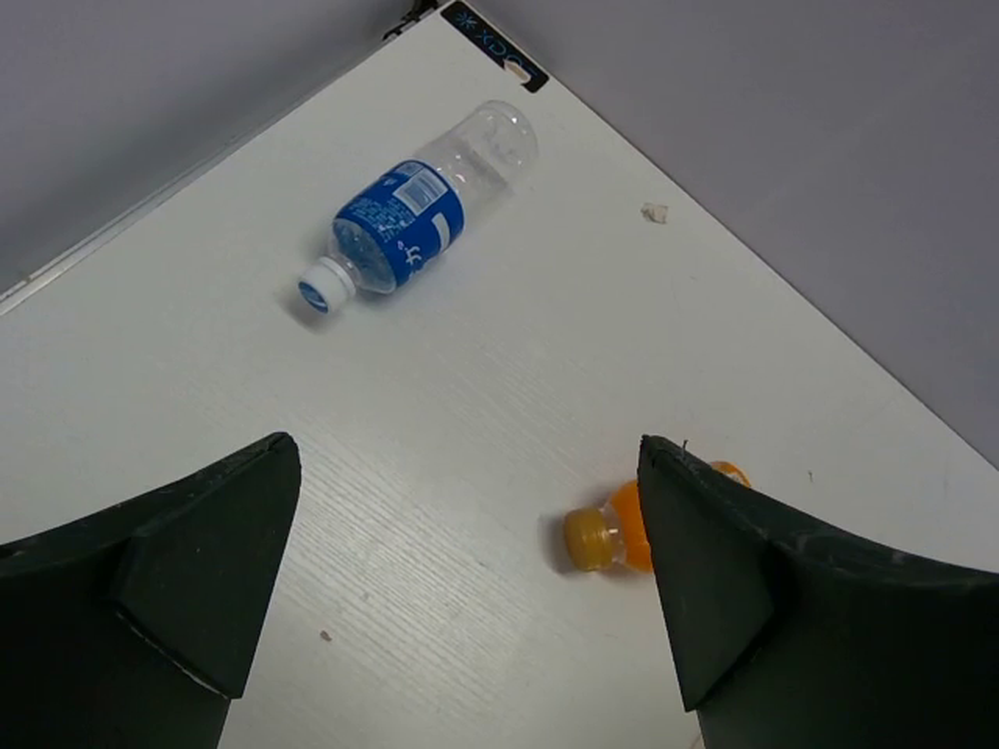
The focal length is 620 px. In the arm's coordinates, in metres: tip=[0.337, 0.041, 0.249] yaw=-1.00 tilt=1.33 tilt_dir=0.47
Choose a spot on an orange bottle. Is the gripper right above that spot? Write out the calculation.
Orange bottle: at (604, 537)
Where the gripper would land: (313, 566)
Offset right in the image ~ 0.172 m
Offset up in the image ~ 0.024 m
Image right, in the arm's axes = (cos(yaw), sin(yaw)) = (cos(-1.00), sin(-1.00)) = (0.540, -0.841)
Image up, in the arm's axes = (-sin(yaw), cos(yaw)) = (0.841, 0.540)
Move = offset right * image right + offset up * image up = 0.172 * (0.540, -0.841) + 0.024 * (0.841, 0.540) = (0.113, -0.132) m
Goal = tip + move = (0.337, 0.041) + (0.113, -0.132) = (0.450, -0.091) m
Distance to move = sqrt(0.113**2 + (-0.132)**2) = 0.174 m
Lined up (within 0.02 m)? 0.174 >= 0.02, so no
